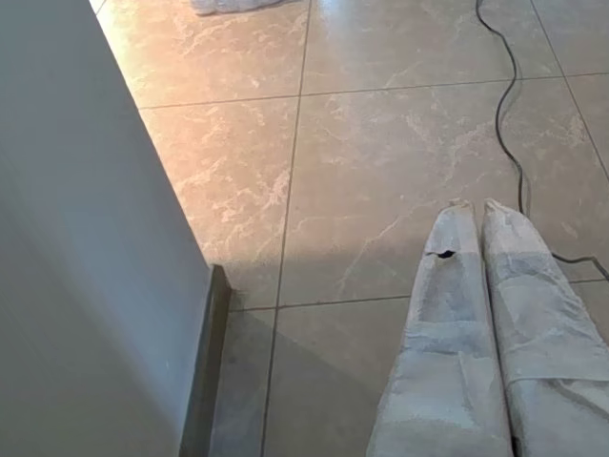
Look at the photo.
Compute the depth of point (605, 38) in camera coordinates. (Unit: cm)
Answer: 145.0
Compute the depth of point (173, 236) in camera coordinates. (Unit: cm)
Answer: 86.3
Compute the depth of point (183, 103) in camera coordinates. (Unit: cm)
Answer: 150.0
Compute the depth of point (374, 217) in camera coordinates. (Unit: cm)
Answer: 112.9
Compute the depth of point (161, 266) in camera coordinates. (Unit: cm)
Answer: 80.7
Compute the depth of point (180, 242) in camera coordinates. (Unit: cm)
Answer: 88.4
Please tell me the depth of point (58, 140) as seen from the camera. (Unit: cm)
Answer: 61.6
